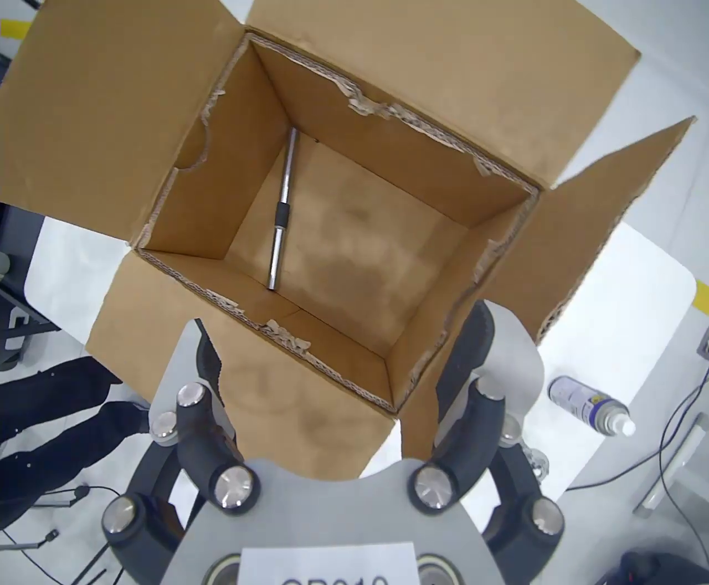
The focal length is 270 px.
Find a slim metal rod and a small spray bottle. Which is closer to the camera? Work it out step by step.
Slim metal rod: at (281, 209), depth ≈ 38.1 cm
Small spray bottle: at (590, 405), depth ≈ 30.9 cm
Depths: 30.9 < 38.1
Closer to the camera: small spray bottle
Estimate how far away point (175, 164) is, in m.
0.26
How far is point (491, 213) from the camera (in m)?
0.29
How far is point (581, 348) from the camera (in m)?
0.37
